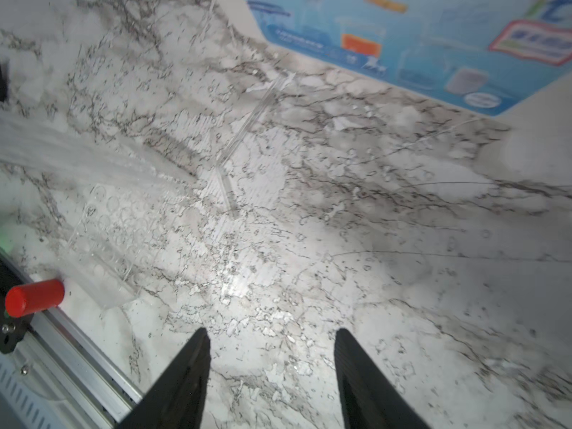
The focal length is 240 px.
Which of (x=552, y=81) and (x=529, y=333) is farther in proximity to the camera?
(x=529, y=333)

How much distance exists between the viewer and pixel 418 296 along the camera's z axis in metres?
0.188

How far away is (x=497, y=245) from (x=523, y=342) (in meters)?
0.061

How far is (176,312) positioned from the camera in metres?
0.232

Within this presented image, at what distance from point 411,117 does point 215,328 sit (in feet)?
0.784

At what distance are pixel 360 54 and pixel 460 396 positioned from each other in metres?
0.235

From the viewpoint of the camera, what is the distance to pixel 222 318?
8.70 inches

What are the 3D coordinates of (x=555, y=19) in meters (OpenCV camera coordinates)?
(0.101, -0.069, 0.094)

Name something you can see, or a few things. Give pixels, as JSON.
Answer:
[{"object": "clear rack", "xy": [107, 241]}]

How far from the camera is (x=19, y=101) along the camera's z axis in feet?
0.965

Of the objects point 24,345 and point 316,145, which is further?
point 24,345

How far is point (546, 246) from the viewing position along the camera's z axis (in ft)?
0.567

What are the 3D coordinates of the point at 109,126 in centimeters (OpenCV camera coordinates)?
(-20.1, -9.5, 25.9)

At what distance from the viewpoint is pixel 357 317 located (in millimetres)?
197

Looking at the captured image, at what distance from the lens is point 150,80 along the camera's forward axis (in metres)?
0.249

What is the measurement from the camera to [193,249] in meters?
0.230

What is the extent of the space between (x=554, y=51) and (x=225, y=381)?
288 millimetres

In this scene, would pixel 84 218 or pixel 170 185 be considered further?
pixel 84 218
